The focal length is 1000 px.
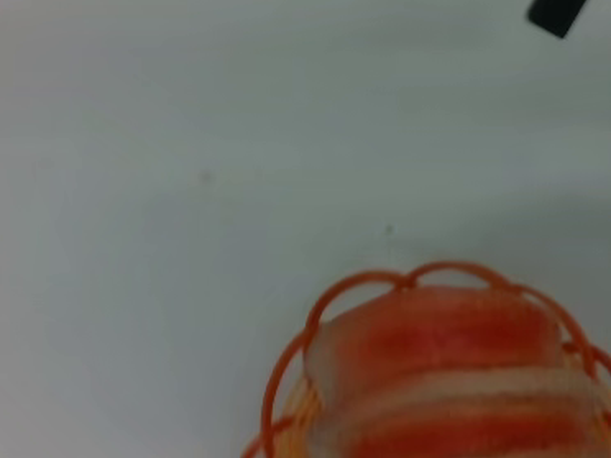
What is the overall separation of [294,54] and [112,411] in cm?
16.6

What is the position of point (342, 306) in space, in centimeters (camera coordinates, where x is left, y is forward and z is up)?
(-1.4, 37.1, -2.9)

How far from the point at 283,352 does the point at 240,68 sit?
0.428 ft

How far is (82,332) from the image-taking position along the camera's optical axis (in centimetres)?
39.0

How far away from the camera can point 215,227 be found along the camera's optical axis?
0.398 metres

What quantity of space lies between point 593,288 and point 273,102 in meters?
0.149

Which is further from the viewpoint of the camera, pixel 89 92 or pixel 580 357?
pixel 89 92

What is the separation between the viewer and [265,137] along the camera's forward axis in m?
0.411

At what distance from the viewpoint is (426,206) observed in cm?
38.2

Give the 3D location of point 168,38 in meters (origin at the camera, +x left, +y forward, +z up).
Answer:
(0.061, 0.443, 0.084)

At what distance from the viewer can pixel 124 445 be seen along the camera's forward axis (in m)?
0.368

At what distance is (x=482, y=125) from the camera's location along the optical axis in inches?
15.43

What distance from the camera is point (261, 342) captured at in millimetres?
373

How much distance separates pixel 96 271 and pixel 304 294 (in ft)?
0.287

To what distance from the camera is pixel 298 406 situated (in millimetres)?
346

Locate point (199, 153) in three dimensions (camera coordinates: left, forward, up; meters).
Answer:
(0.044, 0.414, 0.031)

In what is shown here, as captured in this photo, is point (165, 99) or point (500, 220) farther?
point (165, 99)

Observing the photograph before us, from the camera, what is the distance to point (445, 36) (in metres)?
0.413

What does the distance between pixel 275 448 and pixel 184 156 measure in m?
0.135

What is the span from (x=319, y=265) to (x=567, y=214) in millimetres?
93
